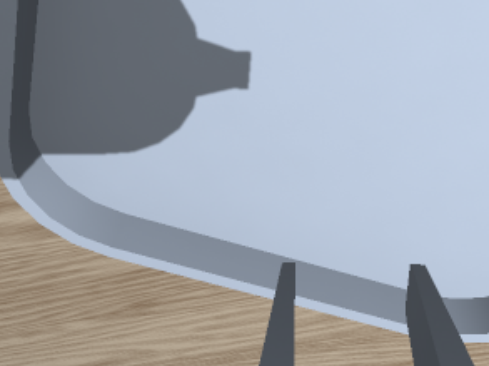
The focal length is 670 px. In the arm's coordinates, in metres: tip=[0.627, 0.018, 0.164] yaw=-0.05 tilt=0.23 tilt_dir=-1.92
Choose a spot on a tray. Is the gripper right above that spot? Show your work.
Tray: at (364, 34)
Going straight down, the gripper lands at: (356, 16)
Offset right in the image: about 0.002 m
Offset up in the image: about -0.006 m
Image right, in the arm's axes = (cos(yaw), sin(yaw)) = (cos(-0.05), sin(-0.05)) = (0.999, -0.050)
Image up, in the arm's axes = (-sin(yaw), cos(yaw)) = (0.050, 0.999)
Move = offset right * image right + offset up * image up = 0.002 * (0.999, -0.050) + (-0.006) * (0.050, 0.999) = (0.002, -0.006) m
Target = tip + move = (0.627, 0.018) + (0.002, -0.006) = (0.629, 0.012) m
Length of the move = sqrt(0.002^2 + (-0.006)^2) = 0.006 m
Lined up (within 0.02 m)? 0.006 < 0.02, so yes
